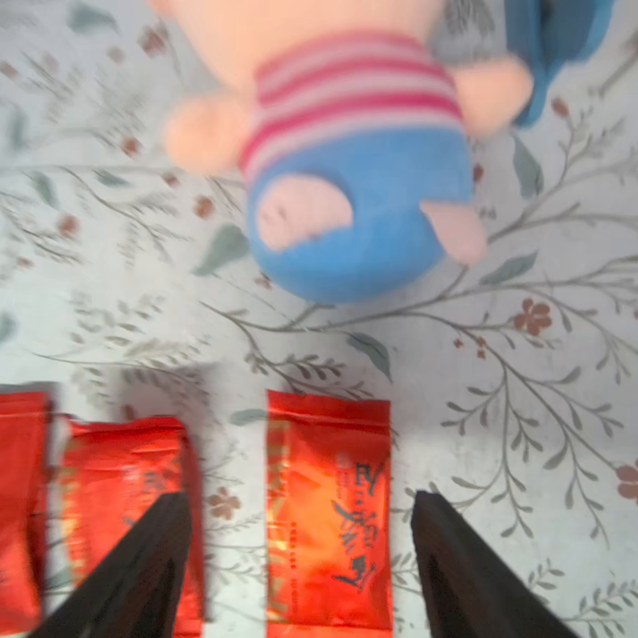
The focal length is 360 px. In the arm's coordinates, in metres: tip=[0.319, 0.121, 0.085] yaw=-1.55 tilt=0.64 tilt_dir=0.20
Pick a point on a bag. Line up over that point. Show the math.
Bag: pixel (327, 508)
Going straight down, the gripper lands at: (320, 464)
Error right in the image ≈ 0.003 m
Error up in the image ≈ -0.016 m
Image right, in the arm's axes = (cos(yaw), sin(yaw)) = (cos(-1.55), sin(-1.55)) = (0.021, -1.000)
Image up, in the arm's axes = (-sin(yaw), cos(yaw)) = (1.000, 0.021)
Move = error right × image right + error up × image up = 0.003 × (0.021, -1.000) + (-0.016) × (1.000, 0.021) = (-0.016, -0.003) m
New position = tip + move = (0.319, 0.121) + (-0.016, -0.003) = (0.303, 0.118) m
Length of the move = √((-0.016)² + (-0.003)²) = 0.016 m
Lined up to begin with (within 0.02 m)? 0.016 < 0.02, so yes
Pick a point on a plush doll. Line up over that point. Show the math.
Plush doll: pixel (341, 118)
Going straight down, the gripper lands at: (320, 464)
Error right in the image ≈ 0.012 m
Error up in the image ≈ 0.108 m
Image right, in the arm's axes = (cos(yaw), sin(yaw)) = (cos(-1.55), sin(-1.55)) = (0.021, -1.000)
Image up, in the arm's axes = (-sin(yaw), cos(yaw)) = (1.000, 0.021)
Move = error right × image right + error up × image up = 0.012 × (0.021, -1.000) + 0.108 × (1.000, 0.021) = (0.108, -0.010) m
New position = tip + move = (0.319, 0.121) + (0.108, -0.010) = (0.427, 0.111) m
Length of the move = √(0.108² + (-0.010)²) = 0.108 m
Lined up to begin with (within 0.02 m)? 0.108 ≥ 0.02, so no
